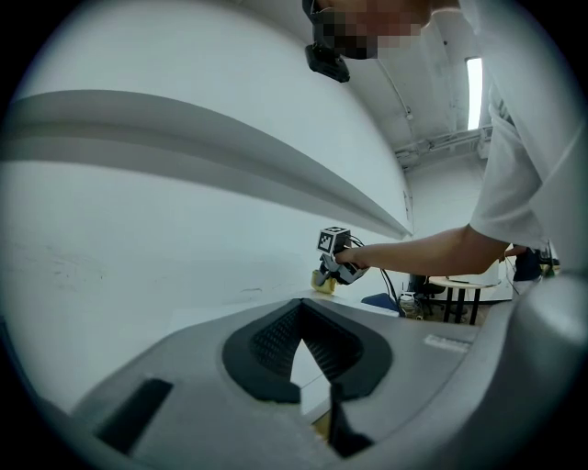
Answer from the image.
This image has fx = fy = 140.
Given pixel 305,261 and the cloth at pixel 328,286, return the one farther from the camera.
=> Pixel 305,261 is the more distant one.
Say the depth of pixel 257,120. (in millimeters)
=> I'd estimate 358 millimeters.
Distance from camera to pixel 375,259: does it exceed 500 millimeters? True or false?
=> False.
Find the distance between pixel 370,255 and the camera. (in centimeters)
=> Depth: 31.5 centimeters.
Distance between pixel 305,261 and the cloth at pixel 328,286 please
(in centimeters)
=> I'd say 22.4 centimeters.
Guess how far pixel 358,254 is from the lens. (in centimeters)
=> Approximately 33.2 centimeters.
